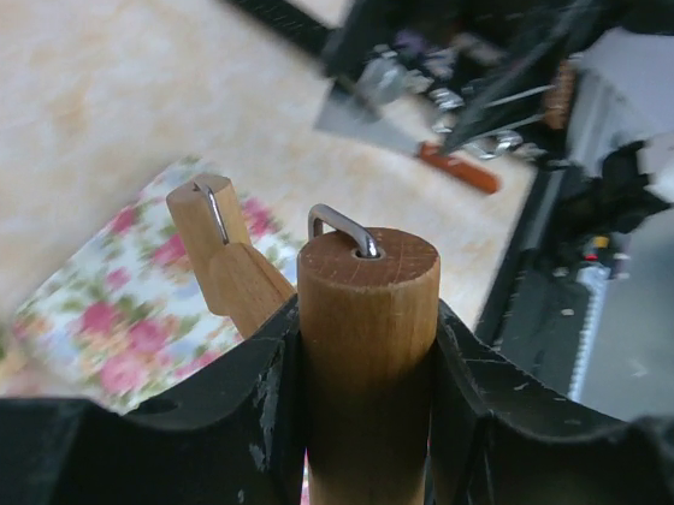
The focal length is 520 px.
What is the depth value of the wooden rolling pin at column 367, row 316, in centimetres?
Depth: 10.3 centimetres.

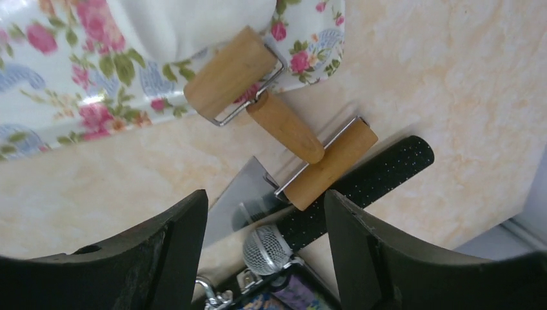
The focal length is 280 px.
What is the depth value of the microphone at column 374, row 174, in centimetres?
Depth: 29.9 centimetres.

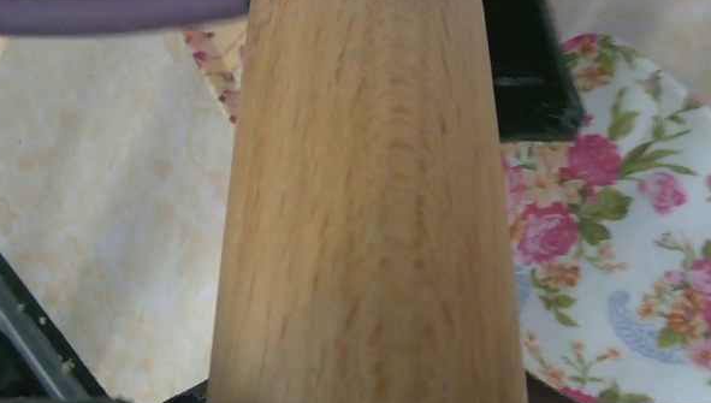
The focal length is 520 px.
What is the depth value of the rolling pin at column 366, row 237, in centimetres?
Depth: 6.7 centimetres.

